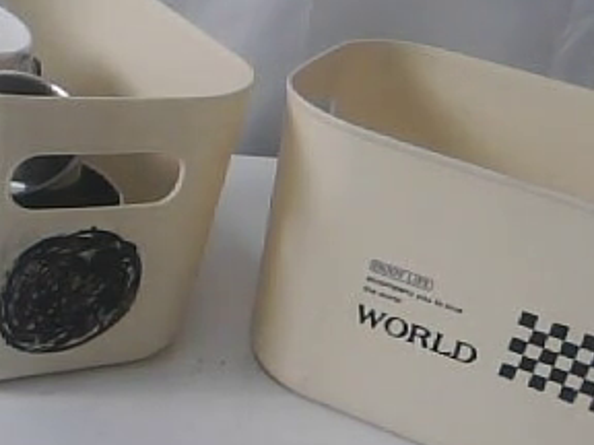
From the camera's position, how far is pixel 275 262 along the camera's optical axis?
0.477m

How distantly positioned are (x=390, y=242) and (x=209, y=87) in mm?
121

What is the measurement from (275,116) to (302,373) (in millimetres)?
386

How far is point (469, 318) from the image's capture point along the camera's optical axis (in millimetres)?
435

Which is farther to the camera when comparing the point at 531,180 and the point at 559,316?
the point at 531,180

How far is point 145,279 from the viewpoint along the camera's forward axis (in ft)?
1.481

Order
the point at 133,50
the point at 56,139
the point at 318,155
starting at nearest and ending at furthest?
the point at 56,139
the point at 318,155
the point at 133,50

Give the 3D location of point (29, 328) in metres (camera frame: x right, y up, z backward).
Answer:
(-0.116, -0.046, -0.429)

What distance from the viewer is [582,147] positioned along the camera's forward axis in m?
0.568

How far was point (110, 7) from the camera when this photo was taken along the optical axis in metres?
0.581

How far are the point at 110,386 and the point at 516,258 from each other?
191 mm

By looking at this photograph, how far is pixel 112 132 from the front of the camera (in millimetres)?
399

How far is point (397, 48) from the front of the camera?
1.885ft

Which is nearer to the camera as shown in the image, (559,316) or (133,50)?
(559,316)

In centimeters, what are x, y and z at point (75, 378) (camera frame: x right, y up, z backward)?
(-10.4, -7.3, -46.7)

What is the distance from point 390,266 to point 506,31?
1.622ft

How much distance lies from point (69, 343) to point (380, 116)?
233 millimetres

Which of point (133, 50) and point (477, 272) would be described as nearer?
point (477, 272)

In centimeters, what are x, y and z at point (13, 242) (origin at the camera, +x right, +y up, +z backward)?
(-11.4, -0.8, -40.1)

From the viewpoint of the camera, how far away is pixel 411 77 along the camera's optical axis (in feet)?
1.910

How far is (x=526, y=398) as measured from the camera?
0.441 metres

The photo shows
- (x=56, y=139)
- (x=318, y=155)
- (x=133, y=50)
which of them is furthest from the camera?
(x=133, y=50)

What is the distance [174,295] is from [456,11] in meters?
0.470
